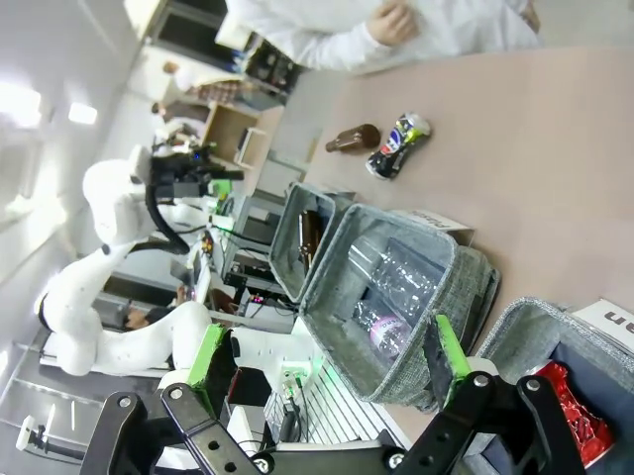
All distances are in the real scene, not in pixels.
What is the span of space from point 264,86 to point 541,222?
14.169 feet

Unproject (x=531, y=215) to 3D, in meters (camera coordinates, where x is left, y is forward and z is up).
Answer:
(-0.258, 0.383, 0.035)

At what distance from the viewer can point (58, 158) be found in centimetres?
295.0

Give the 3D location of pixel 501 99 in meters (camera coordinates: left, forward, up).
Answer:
(-0.273, 0.458, 0.215)

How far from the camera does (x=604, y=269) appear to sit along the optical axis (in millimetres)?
283

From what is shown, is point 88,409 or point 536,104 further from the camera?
point 88,409

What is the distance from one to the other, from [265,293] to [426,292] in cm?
207.2

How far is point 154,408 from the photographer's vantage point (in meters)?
0.095

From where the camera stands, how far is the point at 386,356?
0.529 metres

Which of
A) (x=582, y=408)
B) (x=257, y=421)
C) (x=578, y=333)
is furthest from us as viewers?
(x=257, y=421)

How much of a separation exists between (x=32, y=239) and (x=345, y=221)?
3.601 m

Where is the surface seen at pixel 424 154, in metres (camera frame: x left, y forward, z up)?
(-0.186, 0.600, 0.157)

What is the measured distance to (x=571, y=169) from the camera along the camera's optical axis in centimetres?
34.1

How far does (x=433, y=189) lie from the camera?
0.559 meters

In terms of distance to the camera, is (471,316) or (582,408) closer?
(582,408)

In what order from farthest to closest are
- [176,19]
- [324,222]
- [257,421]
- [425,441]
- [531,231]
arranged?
[176,19] > [257,421] > [324,222] > [531,231] > [425,441]

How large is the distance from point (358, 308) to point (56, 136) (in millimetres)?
3591

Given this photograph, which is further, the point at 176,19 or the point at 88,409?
the point at 176,19

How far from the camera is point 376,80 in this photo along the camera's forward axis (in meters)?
0.818

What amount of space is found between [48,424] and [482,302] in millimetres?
3583

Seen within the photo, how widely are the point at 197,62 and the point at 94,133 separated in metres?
1.730

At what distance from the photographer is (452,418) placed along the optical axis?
0.082m

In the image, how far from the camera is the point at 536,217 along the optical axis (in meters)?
0.376
